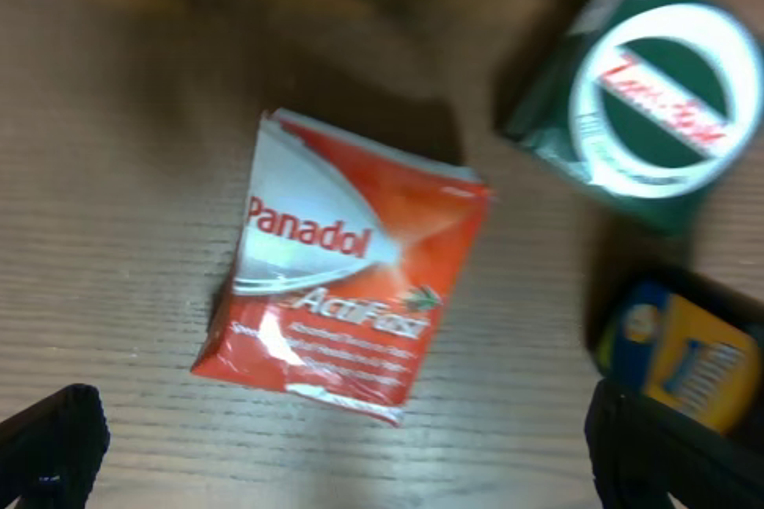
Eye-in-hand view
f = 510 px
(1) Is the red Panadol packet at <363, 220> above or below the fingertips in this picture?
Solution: Above.
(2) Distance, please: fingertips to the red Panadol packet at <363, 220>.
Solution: 6.4 cm.
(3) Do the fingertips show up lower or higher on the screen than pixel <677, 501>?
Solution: Higher.
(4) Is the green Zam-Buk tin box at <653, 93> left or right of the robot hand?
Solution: Right.
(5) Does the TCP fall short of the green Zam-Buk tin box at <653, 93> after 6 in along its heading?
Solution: No.
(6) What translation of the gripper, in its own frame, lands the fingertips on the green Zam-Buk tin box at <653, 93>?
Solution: Right by 9.6 cm, up by 4.2 cm, forward by 8.3 cm.
